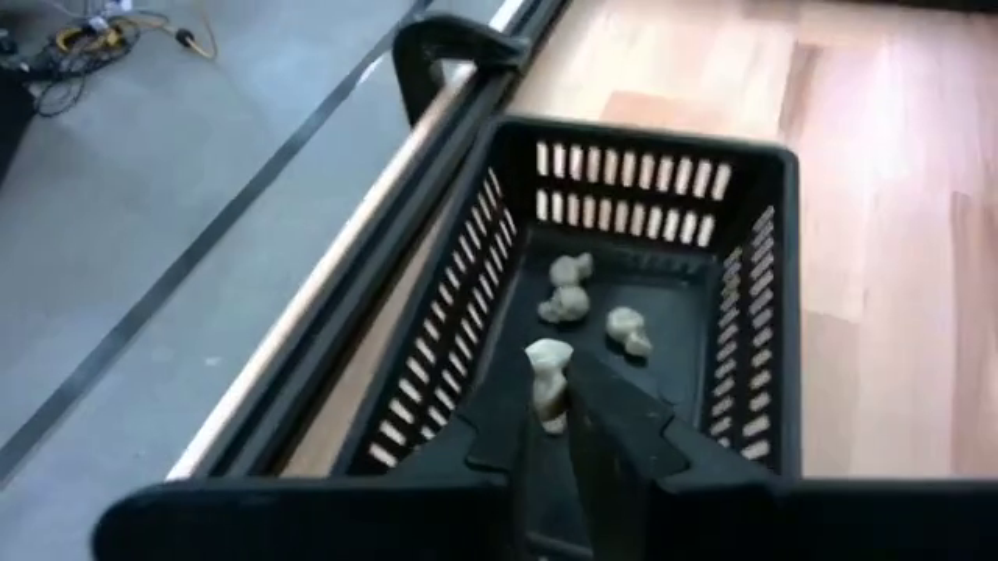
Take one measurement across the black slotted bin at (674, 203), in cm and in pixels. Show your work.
Real size ≈ 11.5 cm
Edges: (413, 296), (798, 297)
Size in the image = sqrt((798 - 413)^2 + (297 - 296)^2) = 385 px
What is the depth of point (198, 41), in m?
2.037
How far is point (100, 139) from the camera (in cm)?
174.9
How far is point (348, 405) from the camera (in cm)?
19.5
